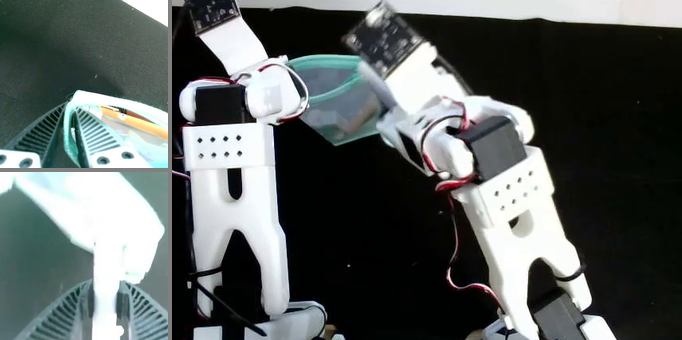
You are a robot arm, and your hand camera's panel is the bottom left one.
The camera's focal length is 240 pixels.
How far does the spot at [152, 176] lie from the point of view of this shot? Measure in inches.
roughly 17.1in
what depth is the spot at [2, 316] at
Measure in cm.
roughly 33.0cm
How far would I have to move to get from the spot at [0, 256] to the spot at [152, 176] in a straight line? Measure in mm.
roughly 301mm
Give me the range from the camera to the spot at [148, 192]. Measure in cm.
roughly 42.1cm
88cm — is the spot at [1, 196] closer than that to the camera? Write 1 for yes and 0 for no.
1
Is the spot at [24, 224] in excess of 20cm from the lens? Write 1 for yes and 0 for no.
1
